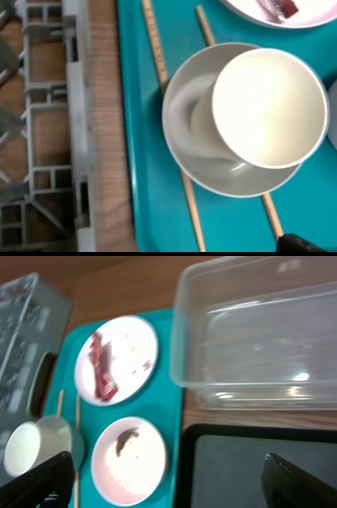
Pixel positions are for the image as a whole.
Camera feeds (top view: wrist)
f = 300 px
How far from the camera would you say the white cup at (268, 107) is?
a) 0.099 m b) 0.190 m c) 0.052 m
b) 0.190 m
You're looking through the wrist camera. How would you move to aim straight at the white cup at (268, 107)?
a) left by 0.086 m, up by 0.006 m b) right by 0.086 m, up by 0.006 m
b) right by 0.086 m, up by 0.006 m
